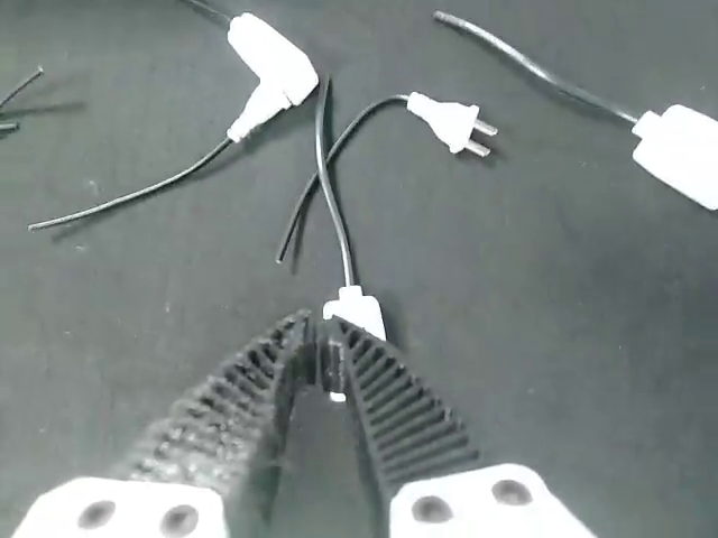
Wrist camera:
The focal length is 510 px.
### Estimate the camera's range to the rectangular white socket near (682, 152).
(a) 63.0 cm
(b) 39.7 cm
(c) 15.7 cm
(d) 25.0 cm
d

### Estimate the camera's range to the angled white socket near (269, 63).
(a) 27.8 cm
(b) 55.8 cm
a

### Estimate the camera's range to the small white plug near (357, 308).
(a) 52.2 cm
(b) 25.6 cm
b

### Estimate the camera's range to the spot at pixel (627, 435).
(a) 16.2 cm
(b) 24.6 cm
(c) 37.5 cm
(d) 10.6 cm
b

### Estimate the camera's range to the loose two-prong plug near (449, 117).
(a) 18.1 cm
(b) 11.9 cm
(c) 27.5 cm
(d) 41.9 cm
c

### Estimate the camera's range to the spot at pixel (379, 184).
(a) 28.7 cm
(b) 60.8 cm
a

